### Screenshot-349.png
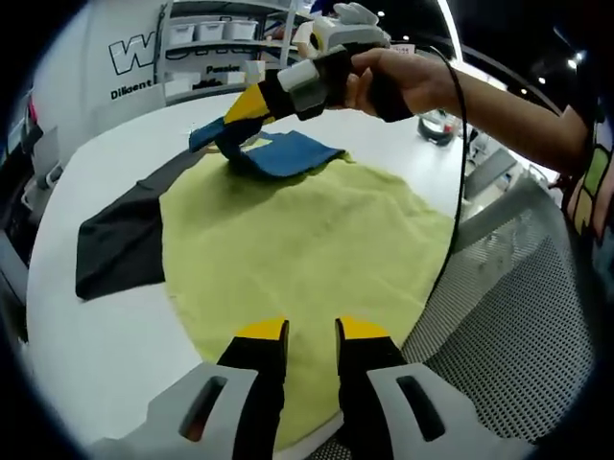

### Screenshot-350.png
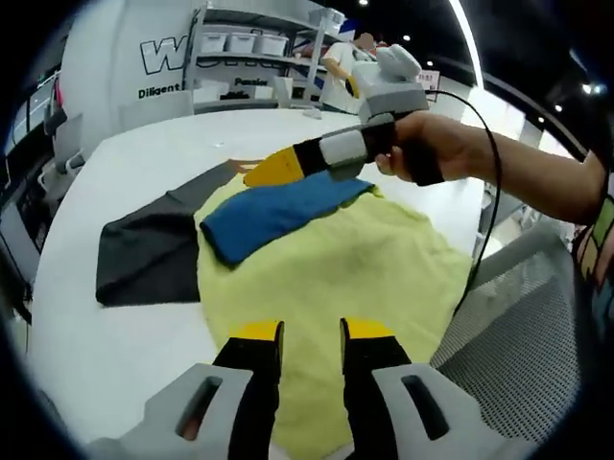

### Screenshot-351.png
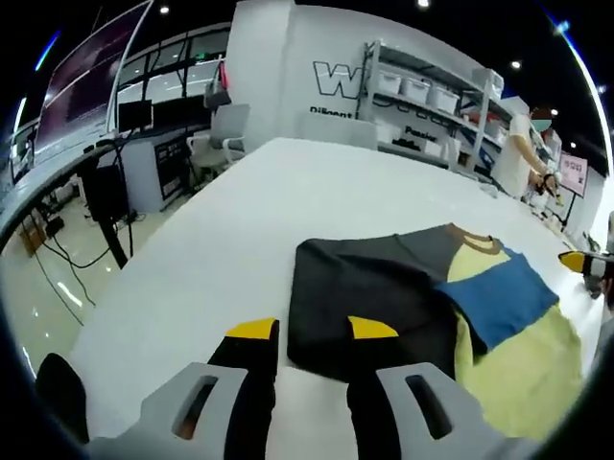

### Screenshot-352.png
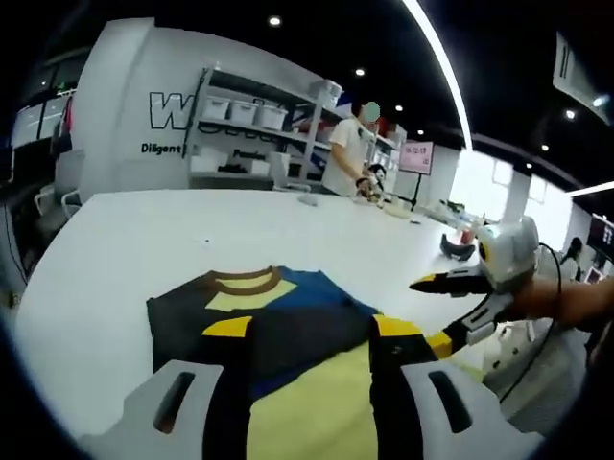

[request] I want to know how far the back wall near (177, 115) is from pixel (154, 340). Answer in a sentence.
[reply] I'd say 263.4 centimetres.
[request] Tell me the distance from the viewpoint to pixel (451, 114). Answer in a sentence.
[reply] The camera is 320.0 centimetres from pixel (451, 114).
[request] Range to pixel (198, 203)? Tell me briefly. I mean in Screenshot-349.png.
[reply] Somewhere near 21.5 centimetres.
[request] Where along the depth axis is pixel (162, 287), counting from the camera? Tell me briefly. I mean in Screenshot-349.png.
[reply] 13.9 centimetres or so.
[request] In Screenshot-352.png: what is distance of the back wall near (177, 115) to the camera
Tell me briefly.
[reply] About 177.5 centimetres from the camera.
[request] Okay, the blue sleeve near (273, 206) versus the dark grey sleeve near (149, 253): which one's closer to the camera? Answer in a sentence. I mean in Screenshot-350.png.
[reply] The dark grey sleeve sits closer.
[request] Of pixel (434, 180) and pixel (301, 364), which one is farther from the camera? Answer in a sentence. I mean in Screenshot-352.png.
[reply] Pixel (434, 180), it's more distant.
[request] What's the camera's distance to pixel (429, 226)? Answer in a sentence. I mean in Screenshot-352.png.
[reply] That's 131.5 centimetres.
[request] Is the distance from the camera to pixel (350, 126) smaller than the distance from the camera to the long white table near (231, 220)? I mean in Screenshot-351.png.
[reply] nope
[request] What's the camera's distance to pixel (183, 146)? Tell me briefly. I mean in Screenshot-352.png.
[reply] 199.1 centimetres from the camera.
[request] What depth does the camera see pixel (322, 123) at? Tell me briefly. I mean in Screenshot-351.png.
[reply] Estimated at 95.0 centimetres.
